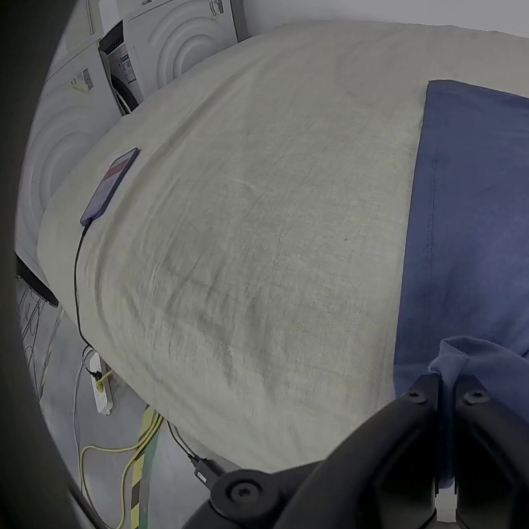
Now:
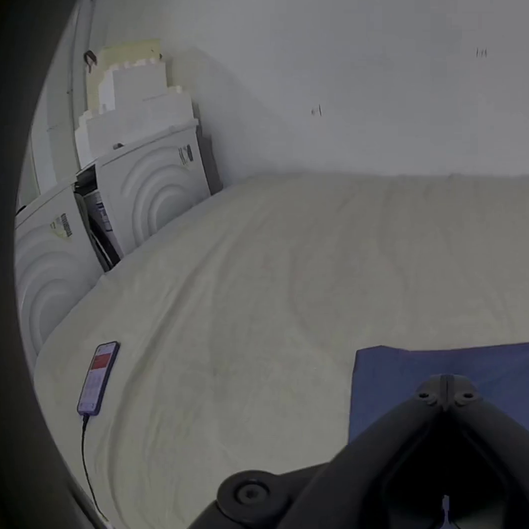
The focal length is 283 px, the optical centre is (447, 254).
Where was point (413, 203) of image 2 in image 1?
[458, 39]
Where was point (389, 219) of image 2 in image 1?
[435, 44]
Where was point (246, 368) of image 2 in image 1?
[283, 124]
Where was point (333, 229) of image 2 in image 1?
[378, 45]
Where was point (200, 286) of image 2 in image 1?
[235, 86]
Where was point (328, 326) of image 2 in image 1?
[376, 94]
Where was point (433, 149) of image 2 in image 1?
[479, 7]
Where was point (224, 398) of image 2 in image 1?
[253, 148]
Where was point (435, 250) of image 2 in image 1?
[482, 65]
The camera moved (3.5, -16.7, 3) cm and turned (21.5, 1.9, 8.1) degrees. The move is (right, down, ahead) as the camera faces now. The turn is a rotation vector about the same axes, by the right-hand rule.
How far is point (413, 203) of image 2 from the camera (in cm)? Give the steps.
In image 1: (458, 39)
Lens distortion: too large to triangulate
Depth by eye ≈ 74.8 cm
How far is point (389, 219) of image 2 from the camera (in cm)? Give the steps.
In image 1: (435, 44)
Lens distortion: too large to triangulate
Depth by eye ≈ 66.1 cm
